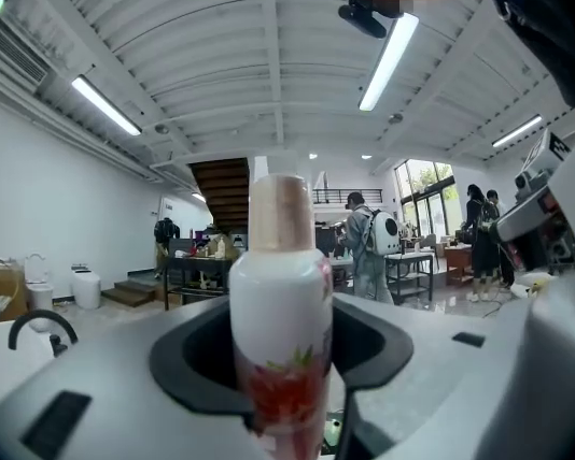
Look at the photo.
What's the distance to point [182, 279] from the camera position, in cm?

Around 238.6 centimeters.

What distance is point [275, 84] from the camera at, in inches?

Around 53.7 inches.

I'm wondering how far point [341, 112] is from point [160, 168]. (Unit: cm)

Around 370.9 centimeters.

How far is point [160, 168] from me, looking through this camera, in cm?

Around 282.7 centimeters.

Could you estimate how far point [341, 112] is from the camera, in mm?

Around 2014 millimeters.

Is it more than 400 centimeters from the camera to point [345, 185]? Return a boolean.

True

